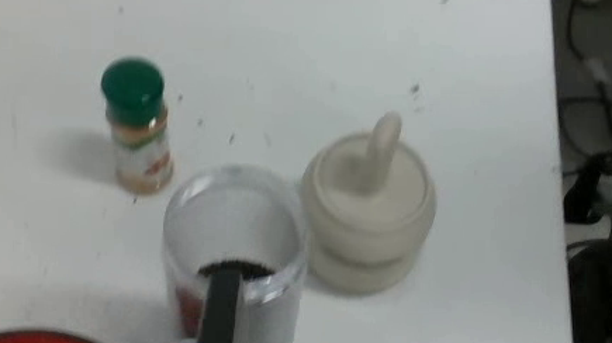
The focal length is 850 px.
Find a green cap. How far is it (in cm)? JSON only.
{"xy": [132, 82], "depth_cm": 49.3}
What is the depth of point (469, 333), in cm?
53.1
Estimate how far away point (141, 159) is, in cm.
53.4
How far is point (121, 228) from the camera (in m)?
0.55
